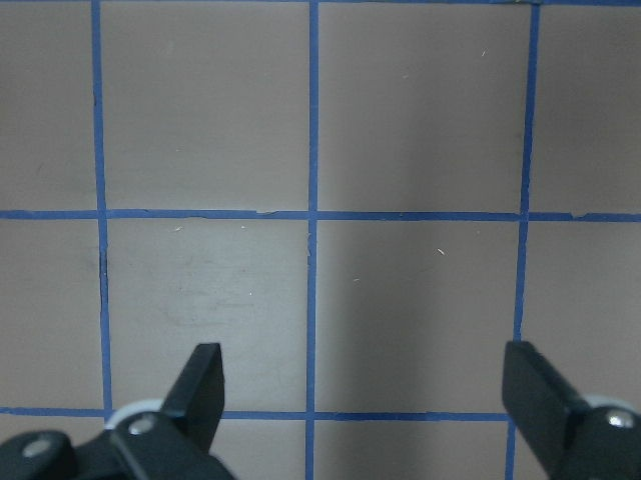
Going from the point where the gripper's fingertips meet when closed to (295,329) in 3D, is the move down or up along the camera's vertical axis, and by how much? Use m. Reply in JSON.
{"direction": "down", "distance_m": 0.069}

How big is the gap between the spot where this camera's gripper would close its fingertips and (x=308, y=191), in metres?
0.39

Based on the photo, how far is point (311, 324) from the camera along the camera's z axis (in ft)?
1.80

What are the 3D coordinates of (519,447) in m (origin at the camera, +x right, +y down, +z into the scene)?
(0.230, 0.253, 0.564)

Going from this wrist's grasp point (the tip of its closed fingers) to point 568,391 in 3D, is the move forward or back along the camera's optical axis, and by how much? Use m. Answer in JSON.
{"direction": "back", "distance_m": 0.048}

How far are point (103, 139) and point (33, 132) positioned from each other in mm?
80

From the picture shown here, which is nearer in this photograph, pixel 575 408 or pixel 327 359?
pixel 575 408

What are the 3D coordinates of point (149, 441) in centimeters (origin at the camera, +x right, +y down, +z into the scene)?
(-3.5, 4.0, 9.2)

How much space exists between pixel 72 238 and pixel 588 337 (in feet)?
2.02

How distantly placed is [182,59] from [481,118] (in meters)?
0.34

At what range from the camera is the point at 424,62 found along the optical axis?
524 mm

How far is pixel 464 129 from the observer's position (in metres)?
0.53

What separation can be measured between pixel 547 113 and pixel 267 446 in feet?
1.67

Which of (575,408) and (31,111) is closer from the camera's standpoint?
(575,408)

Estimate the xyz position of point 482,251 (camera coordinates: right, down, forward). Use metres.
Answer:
(0.178, 0.016, 0.543)

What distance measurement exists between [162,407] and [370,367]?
0.47m

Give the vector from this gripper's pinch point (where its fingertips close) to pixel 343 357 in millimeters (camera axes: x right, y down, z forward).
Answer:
(5, 102, 394)

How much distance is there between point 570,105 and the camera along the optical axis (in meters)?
0.53

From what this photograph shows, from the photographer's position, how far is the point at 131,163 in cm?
53.3

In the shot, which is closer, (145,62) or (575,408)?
(575,408)

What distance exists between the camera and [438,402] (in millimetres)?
559

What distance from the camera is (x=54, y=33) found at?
0.52 meters

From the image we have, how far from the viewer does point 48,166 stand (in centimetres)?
53.3

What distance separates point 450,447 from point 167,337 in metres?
0.36

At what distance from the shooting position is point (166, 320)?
0.55 meters
